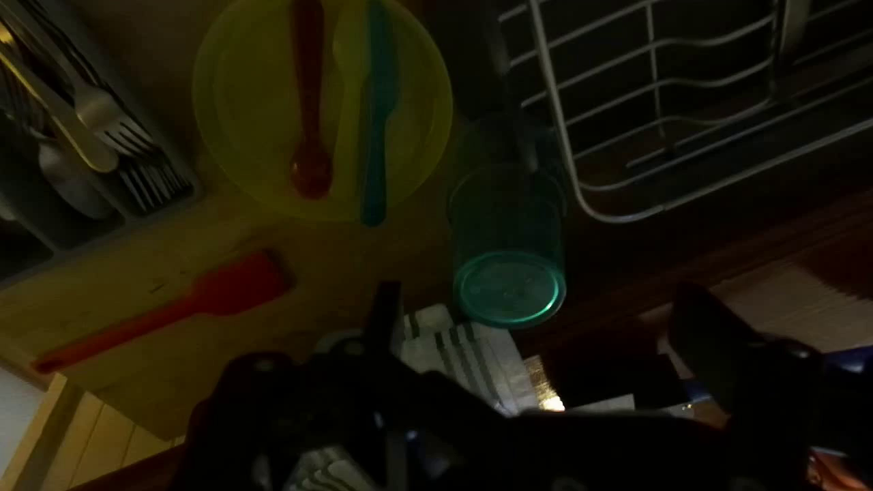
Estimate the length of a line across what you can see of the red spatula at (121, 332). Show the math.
Physical size ≈ 26.1 cm
Opposite edges: (34, 368), (279, 269)
Size in the image = sqrt((279 - 34)^2 + (368 - 269)^2) = 264 px
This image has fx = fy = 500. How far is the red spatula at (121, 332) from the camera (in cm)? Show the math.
Depth = focal length * physical size / size in the image = 500 * 26.1 / 264 = 49.4 cm
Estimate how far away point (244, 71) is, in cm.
35.5
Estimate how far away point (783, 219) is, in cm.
35.3
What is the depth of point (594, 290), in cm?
37.1
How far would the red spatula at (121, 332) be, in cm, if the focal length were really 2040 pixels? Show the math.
Depth = focal length * physical size / size in the image = 2040 * 26.1 / 264 = 201.7 cm
